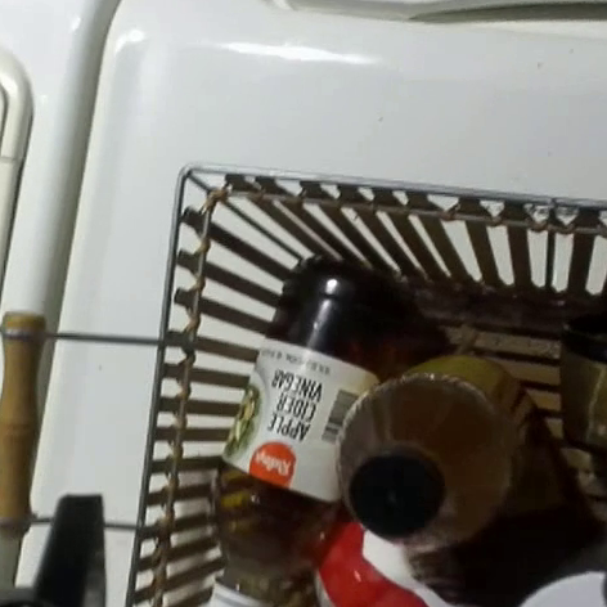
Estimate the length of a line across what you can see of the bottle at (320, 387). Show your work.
Physical span ≈ 17.0 cm
Edge pixels: (225, 560), (382, 276)
Apparent span = √((382 - 225)² + (560 - 276)²) = 325 px
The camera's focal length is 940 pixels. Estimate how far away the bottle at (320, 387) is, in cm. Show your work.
Distance = focal length × physical span / apparent span = 940 × 17.0 / 325 = 49.2 cm
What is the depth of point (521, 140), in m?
0.47
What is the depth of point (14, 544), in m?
0.64
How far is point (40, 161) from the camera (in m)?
0.58
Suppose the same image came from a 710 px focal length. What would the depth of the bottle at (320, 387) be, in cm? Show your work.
Distance = focal length × physical span / apparent span = 710 × 17.0 / 325 = 37.1 cm
